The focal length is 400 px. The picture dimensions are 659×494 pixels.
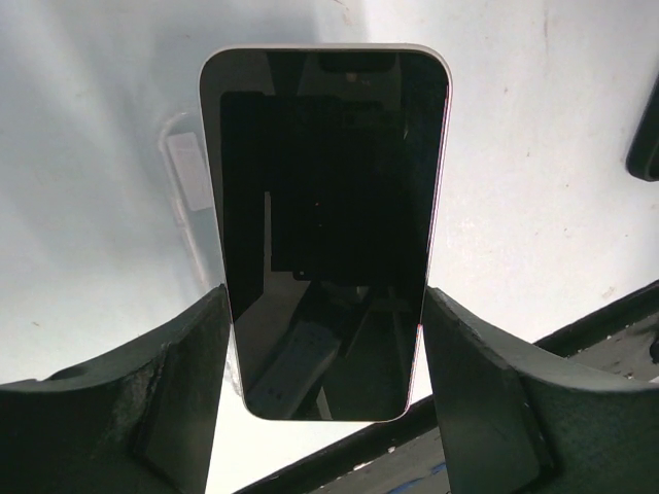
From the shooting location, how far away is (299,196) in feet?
0.412

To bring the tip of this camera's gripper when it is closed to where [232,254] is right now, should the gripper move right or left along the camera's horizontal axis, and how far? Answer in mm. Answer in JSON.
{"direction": "left", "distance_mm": 32}

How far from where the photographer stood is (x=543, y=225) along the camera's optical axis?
24.1 centimetres

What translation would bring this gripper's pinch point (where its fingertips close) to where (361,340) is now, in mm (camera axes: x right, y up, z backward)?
(13, -16, -3)

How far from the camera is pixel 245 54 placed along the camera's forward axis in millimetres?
107

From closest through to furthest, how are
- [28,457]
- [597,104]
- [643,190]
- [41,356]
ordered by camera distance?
[28,457] < [41,356] < [597,104] < [643,190]

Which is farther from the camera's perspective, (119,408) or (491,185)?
(491,185)

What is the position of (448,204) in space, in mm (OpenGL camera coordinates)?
(59, 23, -205)

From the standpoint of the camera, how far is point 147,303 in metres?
0.171

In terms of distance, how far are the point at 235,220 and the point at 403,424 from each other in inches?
9.49

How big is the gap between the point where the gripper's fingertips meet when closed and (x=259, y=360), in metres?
0.037

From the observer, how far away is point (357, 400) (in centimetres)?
16.7

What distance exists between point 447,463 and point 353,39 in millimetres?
148

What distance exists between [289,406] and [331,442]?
0.413 ft

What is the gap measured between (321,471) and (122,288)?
21.2cm

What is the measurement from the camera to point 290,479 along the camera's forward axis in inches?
11.30

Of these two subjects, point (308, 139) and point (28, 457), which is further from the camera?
point (308, 139)

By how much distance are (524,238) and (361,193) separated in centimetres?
15.6

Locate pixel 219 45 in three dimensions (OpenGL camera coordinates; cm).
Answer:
(-3.8, 6.9, -13.4)

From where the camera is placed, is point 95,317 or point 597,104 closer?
point 95,317

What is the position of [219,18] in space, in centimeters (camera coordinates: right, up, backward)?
(-3.7, 7.6, -13.0)

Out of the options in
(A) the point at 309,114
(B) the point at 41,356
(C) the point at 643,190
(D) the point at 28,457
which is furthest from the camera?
(C) the point at 643,190

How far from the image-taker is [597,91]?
20.3 centimetres

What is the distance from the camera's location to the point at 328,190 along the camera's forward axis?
0.125 meters

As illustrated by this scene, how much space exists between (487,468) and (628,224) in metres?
0.258

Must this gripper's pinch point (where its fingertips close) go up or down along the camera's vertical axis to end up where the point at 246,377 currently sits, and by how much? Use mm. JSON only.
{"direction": "down", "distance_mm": 33}

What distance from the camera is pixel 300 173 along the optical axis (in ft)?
0.401
